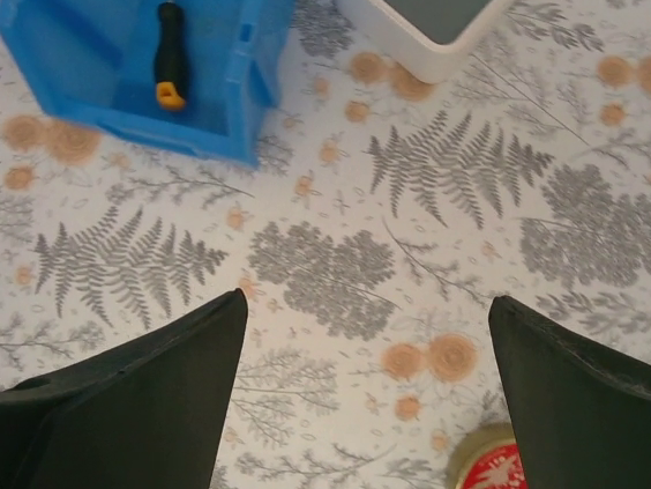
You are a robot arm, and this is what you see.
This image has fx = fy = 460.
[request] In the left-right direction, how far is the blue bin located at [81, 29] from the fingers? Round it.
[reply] Left by 21 centimeters
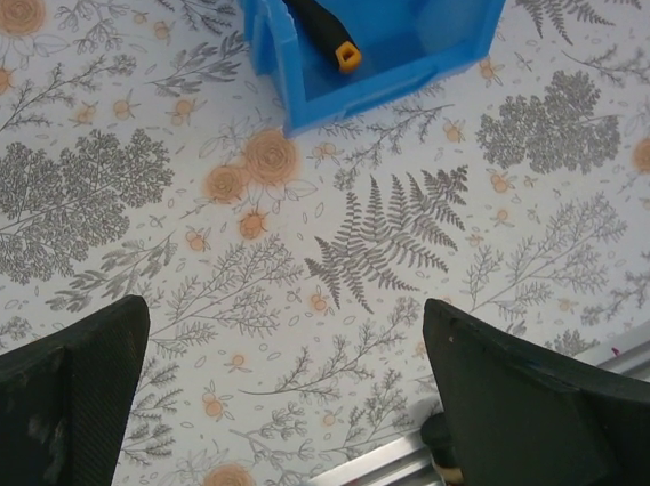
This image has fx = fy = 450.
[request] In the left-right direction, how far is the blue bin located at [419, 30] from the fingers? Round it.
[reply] Right by 11 centimeters
